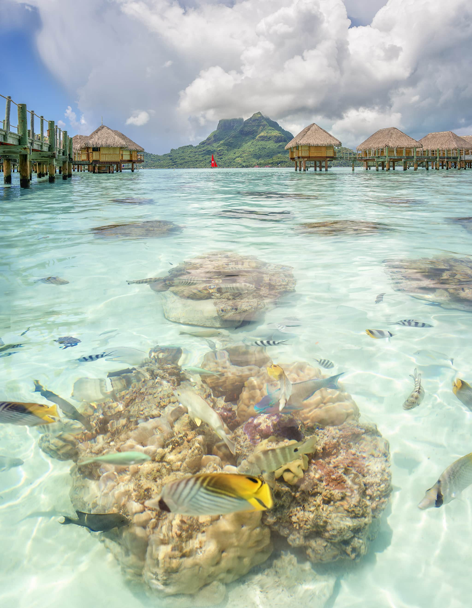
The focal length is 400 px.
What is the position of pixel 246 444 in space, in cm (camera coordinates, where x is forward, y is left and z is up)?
(231, -6, -82)

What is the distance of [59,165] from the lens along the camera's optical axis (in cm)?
3098

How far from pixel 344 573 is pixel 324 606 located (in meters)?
0.19

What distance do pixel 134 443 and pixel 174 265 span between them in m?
4.16

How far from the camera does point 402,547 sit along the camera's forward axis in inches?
74.7

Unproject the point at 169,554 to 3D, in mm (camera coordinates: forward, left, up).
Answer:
(1740, 293, -1101)

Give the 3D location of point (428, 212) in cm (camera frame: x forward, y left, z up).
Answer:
(1145, -557, 264)

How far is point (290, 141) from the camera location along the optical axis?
44.4 m

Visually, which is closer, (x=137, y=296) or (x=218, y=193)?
(x=137, y=296)

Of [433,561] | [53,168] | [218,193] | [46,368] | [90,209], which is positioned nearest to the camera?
[433,561]

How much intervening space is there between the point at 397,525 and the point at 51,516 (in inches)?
69.2

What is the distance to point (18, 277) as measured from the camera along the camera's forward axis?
5.58 metres

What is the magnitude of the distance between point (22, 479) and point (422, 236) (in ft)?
26.8

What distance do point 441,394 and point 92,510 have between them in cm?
238

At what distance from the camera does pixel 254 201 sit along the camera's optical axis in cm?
1545

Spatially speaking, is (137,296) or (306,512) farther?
(137,296)

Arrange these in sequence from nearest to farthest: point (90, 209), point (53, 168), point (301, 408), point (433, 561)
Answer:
point (433, 561), point (301, 408), point (90, 209), point (53, 168)

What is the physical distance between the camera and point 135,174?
154 ft

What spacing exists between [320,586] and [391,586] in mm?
312

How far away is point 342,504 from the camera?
1.91m

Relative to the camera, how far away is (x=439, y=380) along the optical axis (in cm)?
299

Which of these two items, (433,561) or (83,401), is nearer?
(433,561)

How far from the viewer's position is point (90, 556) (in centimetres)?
188
